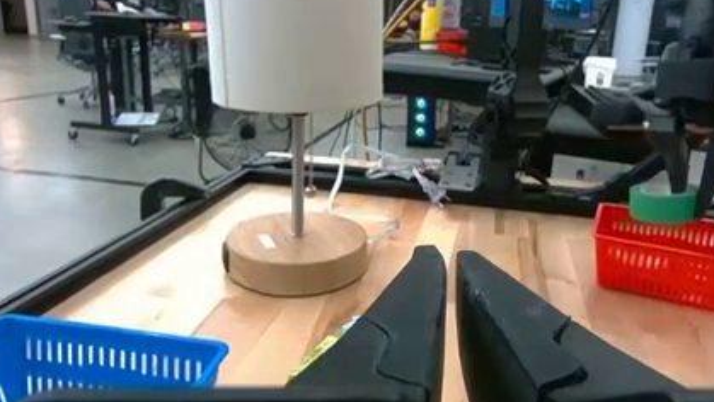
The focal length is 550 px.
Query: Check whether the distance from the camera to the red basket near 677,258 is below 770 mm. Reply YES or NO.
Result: YES
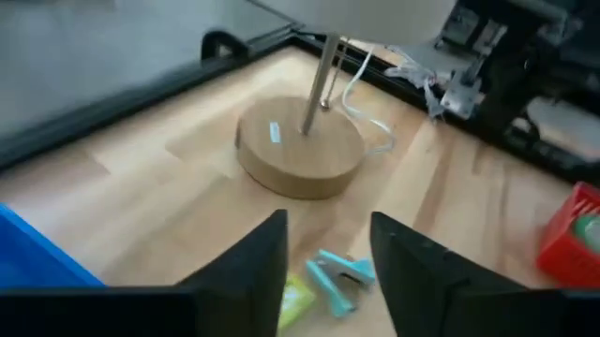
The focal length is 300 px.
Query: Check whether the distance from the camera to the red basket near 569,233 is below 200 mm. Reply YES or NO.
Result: NO
